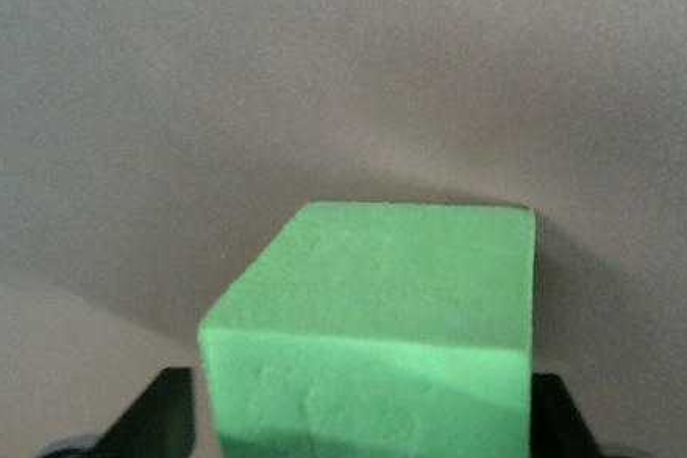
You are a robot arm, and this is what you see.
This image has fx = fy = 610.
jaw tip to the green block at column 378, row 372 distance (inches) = 3
